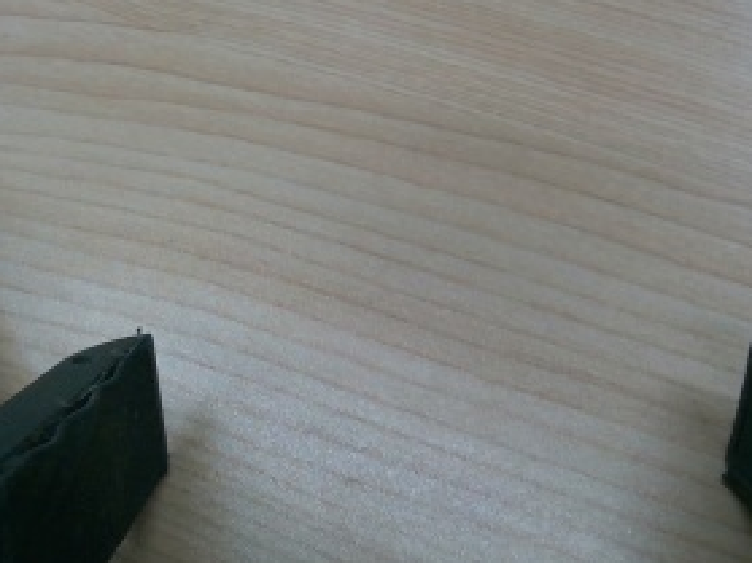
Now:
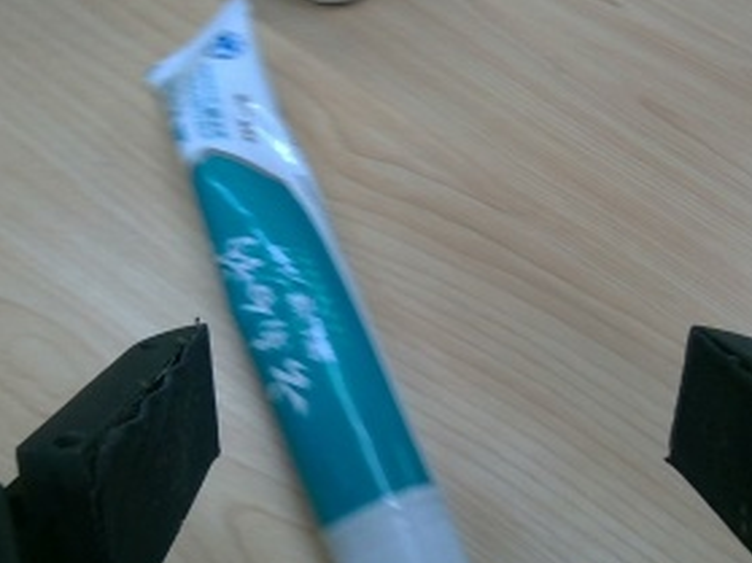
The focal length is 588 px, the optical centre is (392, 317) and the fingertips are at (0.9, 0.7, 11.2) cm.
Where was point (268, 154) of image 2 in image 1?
out of view
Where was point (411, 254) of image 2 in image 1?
[25, 117]
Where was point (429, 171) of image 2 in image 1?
[58, 10]
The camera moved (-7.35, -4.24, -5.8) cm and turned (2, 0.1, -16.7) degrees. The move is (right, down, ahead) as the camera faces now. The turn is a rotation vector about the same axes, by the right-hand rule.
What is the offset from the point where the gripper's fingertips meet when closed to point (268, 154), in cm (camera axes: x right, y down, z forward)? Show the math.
Same point in image 1: out of view, so can't triangulate
Depth by eye ~ 17.5 cm
Right of the camera = (x - centre x) * depth / focal length = (268 - 392) * 17.5 / 588 = -3.7 cm
Down from the camera = (y - centre y) * depth / focal length = (154 - 317) * 17.5 / 588 = -4.9 cm
Offset = (right, down, depth) - fingertips = (-3.7, -4.9, 17.5) - (0.9, 0.7, 11.2) = (-4.6, -5.6, 6.3) cm
Between the fingers? no
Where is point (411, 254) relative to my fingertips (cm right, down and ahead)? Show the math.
Same point in image 1: (25, 117)
Lens distortion: small
With the camera's turn undone = (25, 117) rotated by (-2, -0.1, 16.7) degrees = (98, 44)
Parallax in x = 98 - 411 = -313 px
Pixels from centre = 98 - 392 = -294 px
Depth = (focal length * move right - pixels from centre * move ahead) / parallax = (588 * (-7.35) - (-294) * (-5.8)) / (-313) = (-4321.8 - 1705.2) / (-313) = -6027 / (-313) = 19.3 cm
Right of the camera = (x - centre x) * depth / focal length = (411 - 392) * 19.3 / 588 = 0.6 cm
Down from the camera = (y - centre y) * depth / focal length = (254 - 317) * 19.3 / 588 = -2.1 cm
Offset = (right, down, depth) - fingertips = (0.6, -2.1, 19.3) - (0.9, 0.7, 11.2) = (-0.3, -2.8, 8.1) cm
Between the fingers? no
